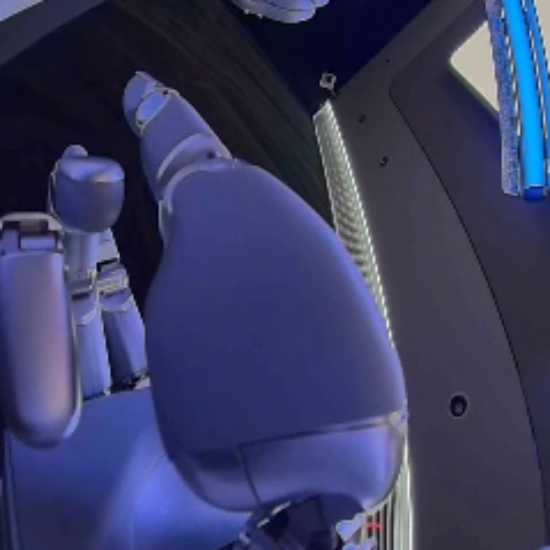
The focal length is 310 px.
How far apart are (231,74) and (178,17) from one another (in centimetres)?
44.8

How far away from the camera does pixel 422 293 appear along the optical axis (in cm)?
168.6

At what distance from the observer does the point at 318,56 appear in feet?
9.301

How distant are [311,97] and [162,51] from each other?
2.222 meters

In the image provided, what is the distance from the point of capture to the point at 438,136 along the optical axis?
194.7 centimetres

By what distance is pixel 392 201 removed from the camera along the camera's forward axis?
6.658ft

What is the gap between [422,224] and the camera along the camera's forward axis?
1828 millimetres

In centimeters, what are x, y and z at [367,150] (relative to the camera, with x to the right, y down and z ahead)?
(73.8, -72.2, 234.0)

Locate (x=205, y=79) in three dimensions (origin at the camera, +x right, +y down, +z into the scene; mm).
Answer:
(-330, -832, 1490)

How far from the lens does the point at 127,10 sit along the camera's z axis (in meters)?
1.087

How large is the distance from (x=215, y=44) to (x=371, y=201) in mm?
1343

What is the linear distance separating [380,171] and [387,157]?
0.335ft

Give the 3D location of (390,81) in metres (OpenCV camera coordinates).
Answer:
(1.052, -1.224, 2.431)

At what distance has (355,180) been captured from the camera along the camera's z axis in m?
2.307

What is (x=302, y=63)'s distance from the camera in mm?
2878

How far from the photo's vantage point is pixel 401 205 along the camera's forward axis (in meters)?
1.970
